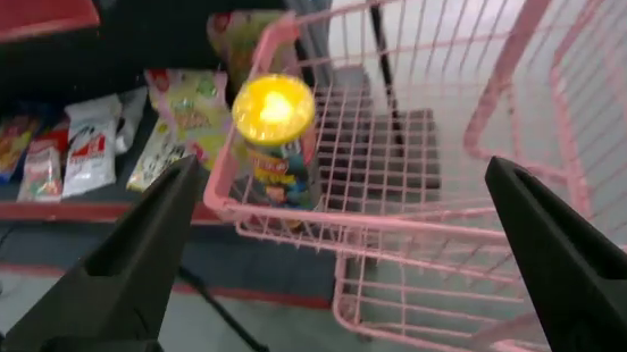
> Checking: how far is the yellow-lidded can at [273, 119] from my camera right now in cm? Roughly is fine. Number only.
31
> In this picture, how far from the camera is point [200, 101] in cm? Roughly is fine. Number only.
57
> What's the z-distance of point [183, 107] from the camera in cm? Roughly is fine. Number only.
60
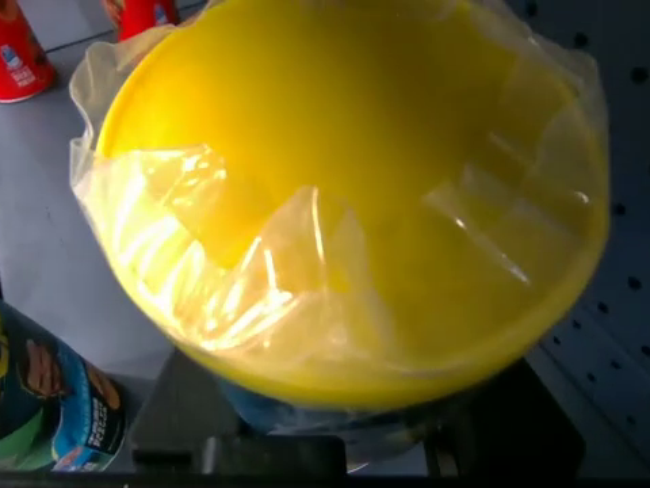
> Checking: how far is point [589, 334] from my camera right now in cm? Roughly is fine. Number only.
24
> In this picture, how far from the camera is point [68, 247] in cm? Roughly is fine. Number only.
30
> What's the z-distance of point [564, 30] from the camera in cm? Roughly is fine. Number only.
18
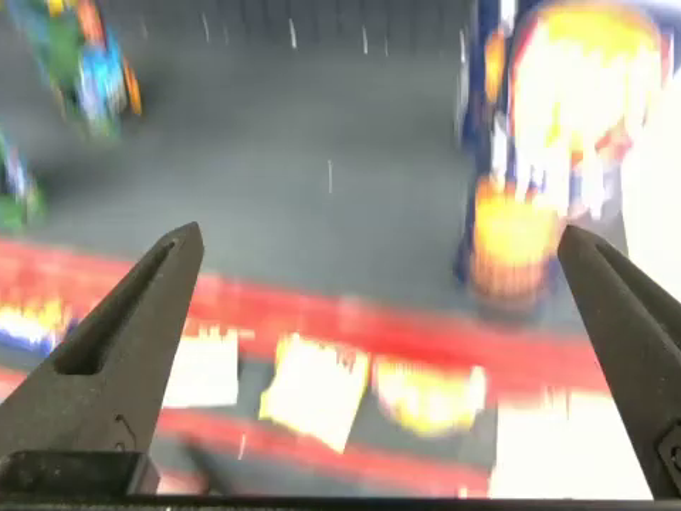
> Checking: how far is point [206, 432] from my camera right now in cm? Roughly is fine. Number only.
68
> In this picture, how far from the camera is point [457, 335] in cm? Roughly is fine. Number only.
28
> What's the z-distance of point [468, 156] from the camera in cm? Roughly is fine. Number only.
36
